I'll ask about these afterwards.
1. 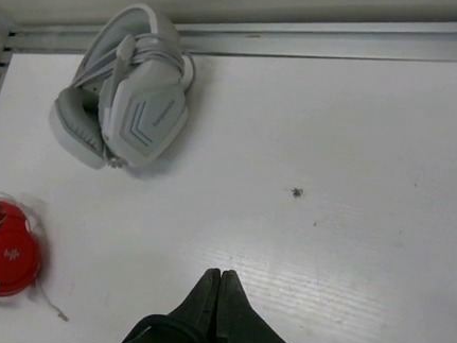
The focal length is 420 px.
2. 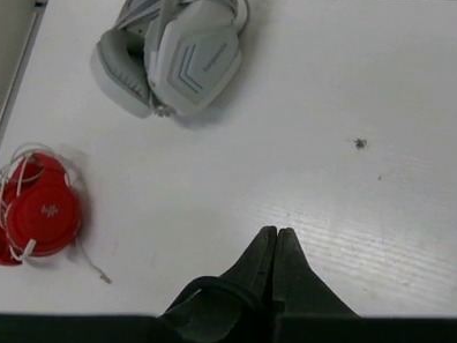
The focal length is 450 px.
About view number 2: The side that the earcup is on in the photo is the left.
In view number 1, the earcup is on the left.
